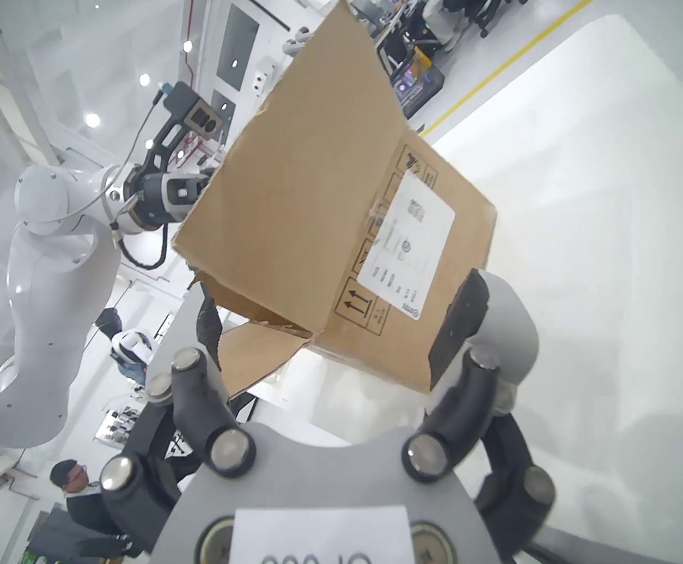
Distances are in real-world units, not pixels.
| est. distance point (351, 157) to point (546, 167) | 25 cm |
| est. distance point (590, 107) to point (550, 291) | 23 cm |
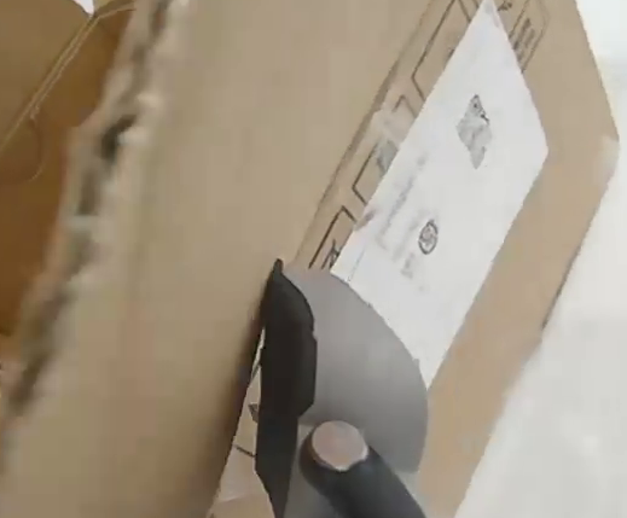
| est. distance point (497, 137) to point (382, 379) | 14 cm |
| est. distance point (564, 366) to point (474, 213) | 9 cm |
